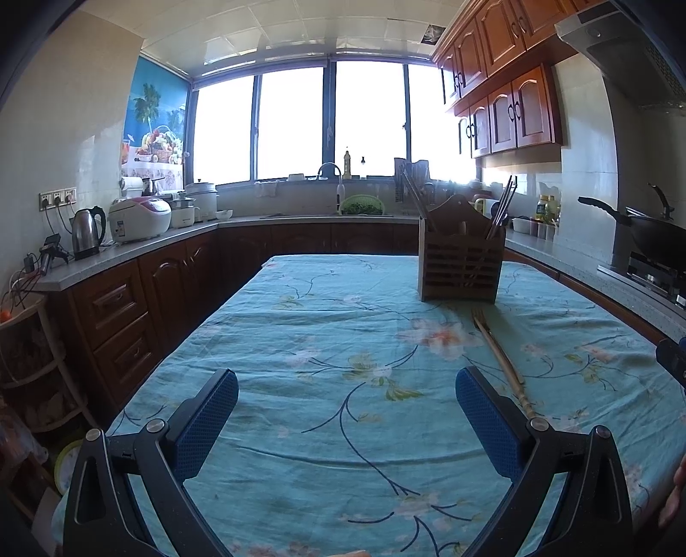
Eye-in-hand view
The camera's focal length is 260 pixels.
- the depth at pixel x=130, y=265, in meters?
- 0.745 metres
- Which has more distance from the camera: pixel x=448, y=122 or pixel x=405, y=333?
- pixel x=448, y=122
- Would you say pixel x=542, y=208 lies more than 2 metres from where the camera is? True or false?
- false
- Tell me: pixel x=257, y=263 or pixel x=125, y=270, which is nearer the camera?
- pixel x=125, y=270
